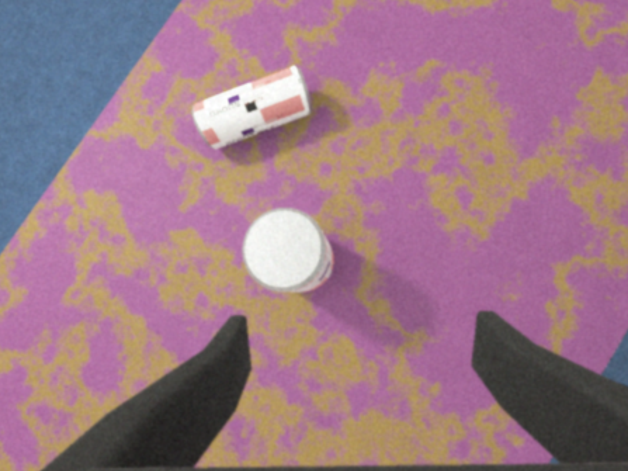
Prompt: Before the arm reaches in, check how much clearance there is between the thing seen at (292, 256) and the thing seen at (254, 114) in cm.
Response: 13

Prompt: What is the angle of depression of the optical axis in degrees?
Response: 78

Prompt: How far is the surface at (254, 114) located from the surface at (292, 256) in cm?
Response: 19

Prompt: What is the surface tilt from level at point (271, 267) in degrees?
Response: 0

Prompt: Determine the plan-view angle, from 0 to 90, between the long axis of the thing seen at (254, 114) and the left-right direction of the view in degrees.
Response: 19

